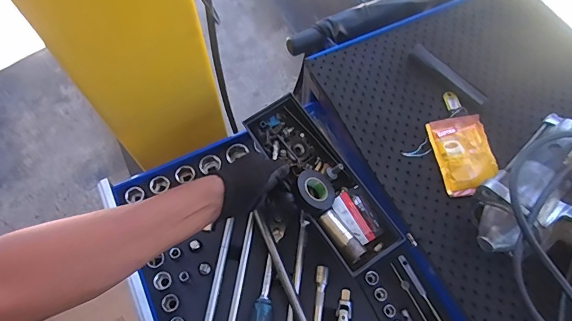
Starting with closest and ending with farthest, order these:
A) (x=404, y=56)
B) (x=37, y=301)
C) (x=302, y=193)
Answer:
(x=37, y=301), (x=302, y=193), (x=404, y=56)

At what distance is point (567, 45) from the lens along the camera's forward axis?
660mm

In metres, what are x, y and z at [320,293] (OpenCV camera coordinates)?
(0.051, 0.197, 0.578)

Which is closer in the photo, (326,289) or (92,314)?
(326,289)

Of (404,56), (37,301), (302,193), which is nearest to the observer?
(37,301)

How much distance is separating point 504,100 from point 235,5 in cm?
167.5

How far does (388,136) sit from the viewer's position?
0.60 meters

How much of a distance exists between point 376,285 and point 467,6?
52.6cm

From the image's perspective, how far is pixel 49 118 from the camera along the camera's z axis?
1.57 meters

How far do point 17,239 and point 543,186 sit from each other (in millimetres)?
578

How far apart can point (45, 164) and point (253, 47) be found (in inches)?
37.80

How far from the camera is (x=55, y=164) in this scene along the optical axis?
1451mm

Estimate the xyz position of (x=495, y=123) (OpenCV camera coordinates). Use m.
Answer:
(0.331, -0.058, 0.616)

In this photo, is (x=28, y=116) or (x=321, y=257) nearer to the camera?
(x=321, y=257)

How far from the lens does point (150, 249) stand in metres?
0.43

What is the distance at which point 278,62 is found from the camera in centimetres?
179.9

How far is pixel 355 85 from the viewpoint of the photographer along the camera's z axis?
2.100 ft

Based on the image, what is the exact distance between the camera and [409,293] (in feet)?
1.89

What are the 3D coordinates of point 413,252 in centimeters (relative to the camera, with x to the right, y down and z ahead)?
(19.6, 14.2, 60.1)

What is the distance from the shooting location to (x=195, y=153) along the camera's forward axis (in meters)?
0.65

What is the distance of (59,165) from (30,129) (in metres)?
0.25

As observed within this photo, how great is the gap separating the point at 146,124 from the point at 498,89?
23.34 inches

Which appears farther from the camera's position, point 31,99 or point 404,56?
point 31,99
